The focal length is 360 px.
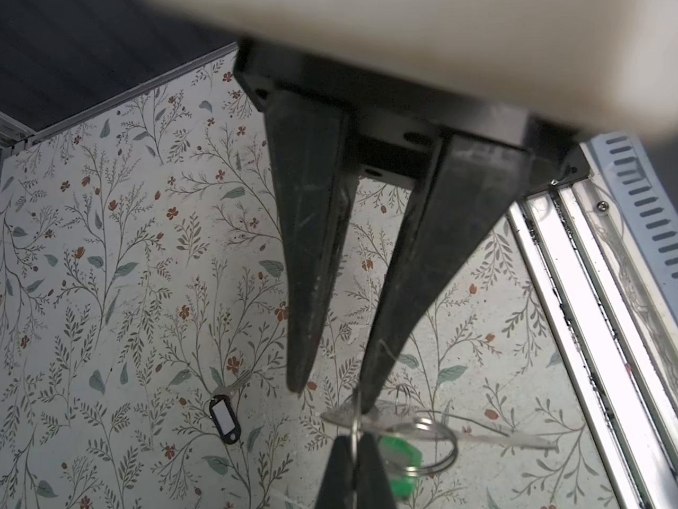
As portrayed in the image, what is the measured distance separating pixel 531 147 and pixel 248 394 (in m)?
0.369

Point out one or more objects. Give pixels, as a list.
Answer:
- green-tagged key (398, 465)

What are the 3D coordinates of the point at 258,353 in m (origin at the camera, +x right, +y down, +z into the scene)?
(-0.086, 0.100, 0.390)

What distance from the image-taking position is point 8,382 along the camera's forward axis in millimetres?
484

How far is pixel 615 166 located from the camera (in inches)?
12.97

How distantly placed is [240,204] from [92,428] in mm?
297

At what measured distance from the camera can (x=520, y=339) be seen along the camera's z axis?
0.317 metres

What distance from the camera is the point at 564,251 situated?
0.326m

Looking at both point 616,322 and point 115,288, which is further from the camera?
point 115,288

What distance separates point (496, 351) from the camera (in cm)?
32.1

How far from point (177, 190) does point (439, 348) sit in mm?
383

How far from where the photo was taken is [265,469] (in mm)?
356

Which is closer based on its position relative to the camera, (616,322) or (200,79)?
(616,322)

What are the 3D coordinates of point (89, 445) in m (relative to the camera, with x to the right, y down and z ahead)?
(-0.285, 0.204, 0.423)

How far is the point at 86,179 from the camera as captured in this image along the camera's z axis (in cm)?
54.6

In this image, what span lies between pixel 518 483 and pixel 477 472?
0.032 meters

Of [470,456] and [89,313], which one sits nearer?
[470,456]

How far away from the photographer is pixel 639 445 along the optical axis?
273mm
